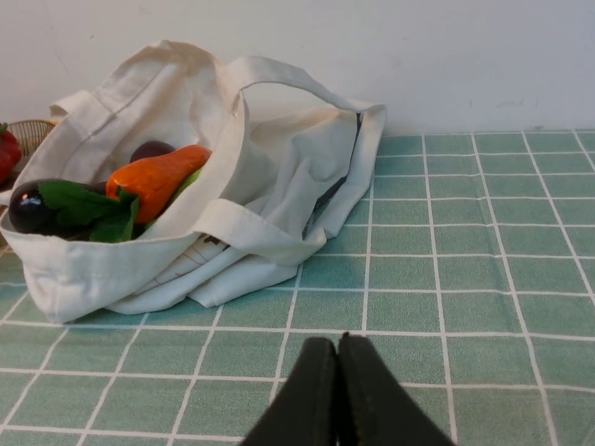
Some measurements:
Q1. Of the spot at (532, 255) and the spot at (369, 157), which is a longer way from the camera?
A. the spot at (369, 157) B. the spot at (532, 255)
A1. A

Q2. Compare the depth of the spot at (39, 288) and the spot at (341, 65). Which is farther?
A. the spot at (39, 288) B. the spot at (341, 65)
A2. B

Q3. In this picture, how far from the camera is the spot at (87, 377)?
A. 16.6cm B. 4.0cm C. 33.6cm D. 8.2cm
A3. C

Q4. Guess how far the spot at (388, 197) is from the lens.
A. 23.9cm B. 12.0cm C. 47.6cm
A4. C

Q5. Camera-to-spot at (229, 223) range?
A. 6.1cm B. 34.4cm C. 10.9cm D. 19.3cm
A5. B

